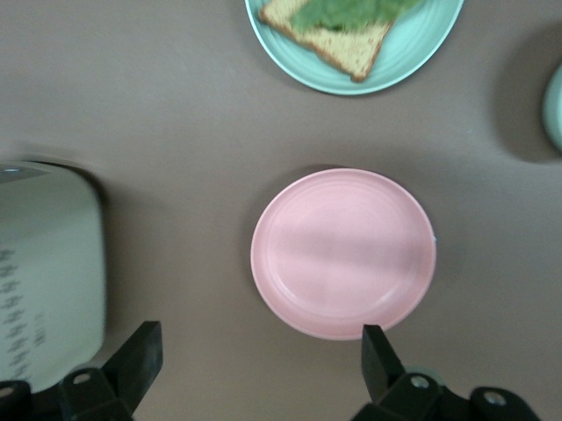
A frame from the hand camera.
[request] Determine whether the pink plate is wider than 0.3 meters. Write 1 for yes and 0 for no.
[reply] 0
